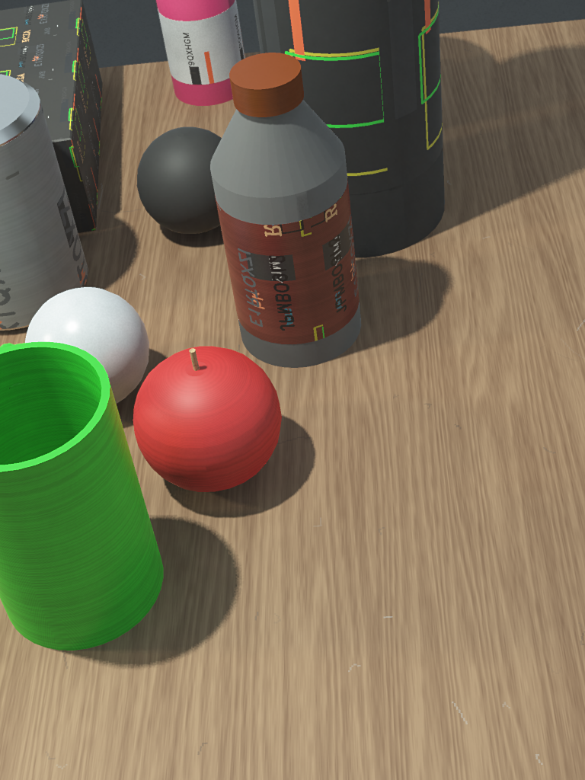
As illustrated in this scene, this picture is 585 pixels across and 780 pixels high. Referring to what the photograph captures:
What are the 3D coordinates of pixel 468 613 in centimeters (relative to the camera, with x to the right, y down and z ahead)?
(6.8, 8.6, 47.3)

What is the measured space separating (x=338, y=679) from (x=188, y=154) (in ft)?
0.97

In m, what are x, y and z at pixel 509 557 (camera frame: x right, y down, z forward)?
(0.086, 0.067, 0.491)

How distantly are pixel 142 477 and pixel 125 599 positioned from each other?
0.268 ft

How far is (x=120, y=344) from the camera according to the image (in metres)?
0.55

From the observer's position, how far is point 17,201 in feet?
1.90

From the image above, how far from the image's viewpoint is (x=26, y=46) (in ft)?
2.38

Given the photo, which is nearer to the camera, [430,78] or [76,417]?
[76,417]

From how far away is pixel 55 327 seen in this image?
544 millimetres

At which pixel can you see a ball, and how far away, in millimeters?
[180,180], 633 millimeters

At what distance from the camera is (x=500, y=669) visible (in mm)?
454

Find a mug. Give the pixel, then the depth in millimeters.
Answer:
(69, 503), 429 millimeters

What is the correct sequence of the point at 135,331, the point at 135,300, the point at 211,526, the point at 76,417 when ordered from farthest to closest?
the point at 135,300 > the point at 135,331 > the point at 211,526 > the point at 76,417

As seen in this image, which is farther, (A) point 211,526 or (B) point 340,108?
(B) point 340,108

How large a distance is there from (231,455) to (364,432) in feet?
0.25

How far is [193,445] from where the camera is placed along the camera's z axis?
19.54 inches

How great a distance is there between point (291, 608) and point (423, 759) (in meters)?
0.08

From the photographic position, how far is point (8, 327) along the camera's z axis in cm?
62.3

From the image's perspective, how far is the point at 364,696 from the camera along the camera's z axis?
1.483 ft
